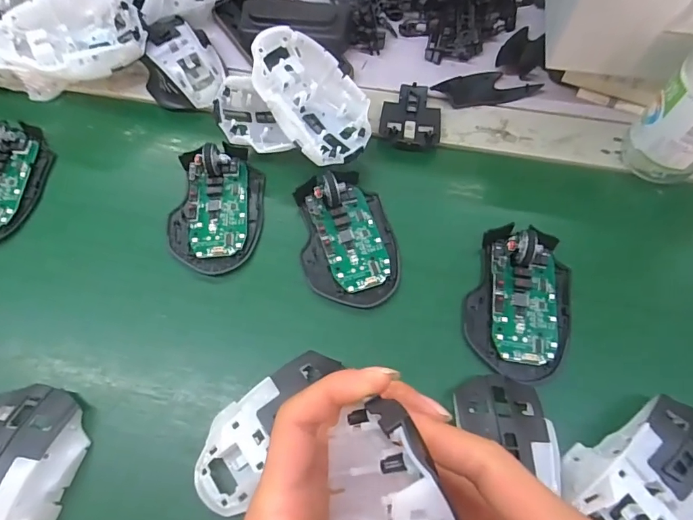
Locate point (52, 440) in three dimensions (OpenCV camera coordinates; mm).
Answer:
(-186, 114, 279)

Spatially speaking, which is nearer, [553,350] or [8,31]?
[553,350]

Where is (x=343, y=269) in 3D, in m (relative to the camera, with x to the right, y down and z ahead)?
(-0.003, 0.007, 0.338)

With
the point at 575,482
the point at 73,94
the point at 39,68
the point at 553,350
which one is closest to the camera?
the point at 575,482

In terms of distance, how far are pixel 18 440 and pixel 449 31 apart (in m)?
0.474

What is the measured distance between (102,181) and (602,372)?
49.1 cm

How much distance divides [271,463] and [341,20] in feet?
1.269

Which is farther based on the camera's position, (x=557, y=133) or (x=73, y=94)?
(x=73, y=94)

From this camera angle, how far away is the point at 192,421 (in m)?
0.304

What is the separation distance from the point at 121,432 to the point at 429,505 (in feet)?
0.795

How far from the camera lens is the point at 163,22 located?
1.410 ft

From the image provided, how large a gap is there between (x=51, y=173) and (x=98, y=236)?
0.082 m

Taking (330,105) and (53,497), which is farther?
(330,105)

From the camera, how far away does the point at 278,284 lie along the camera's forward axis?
13.37 inches

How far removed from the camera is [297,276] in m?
0.342

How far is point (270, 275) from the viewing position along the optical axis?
343mm

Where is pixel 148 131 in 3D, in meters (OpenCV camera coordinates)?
(-0.204, -0.132, 0.457)

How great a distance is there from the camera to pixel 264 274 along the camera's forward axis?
0.344 meters

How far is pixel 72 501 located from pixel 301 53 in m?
0.361

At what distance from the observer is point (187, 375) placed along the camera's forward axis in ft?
1.042

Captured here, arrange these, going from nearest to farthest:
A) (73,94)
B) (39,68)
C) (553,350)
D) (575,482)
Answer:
(575,482)
(553,350)
(39,68)
(73,94)

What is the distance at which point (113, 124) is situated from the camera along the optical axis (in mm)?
449

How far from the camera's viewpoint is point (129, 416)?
30.5 cm
